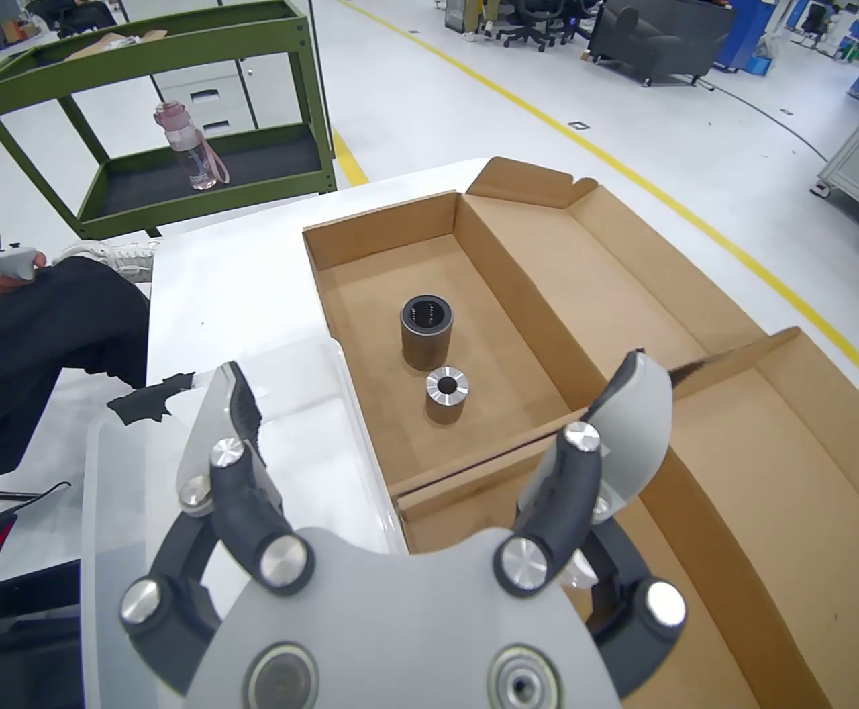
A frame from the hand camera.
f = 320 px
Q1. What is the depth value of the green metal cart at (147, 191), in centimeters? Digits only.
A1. 87.7

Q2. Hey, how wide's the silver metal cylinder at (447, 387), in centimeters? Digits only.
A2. 3.6

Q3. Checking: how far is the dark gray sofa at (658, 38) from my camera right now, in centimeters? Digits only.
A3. 202.6

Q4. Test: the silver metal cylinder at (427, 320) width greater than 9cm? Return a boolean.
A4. False

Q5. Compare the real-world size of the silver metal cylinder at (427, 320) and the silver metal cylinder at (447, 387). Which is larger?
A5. silver metal cylinder at (427, 320)

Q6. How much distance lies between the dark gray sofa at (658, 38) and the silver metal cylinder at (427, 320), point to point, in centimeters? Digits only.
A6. 318.3

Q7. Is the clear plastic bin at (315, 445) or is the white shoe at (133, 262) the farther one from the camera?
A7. white shoe

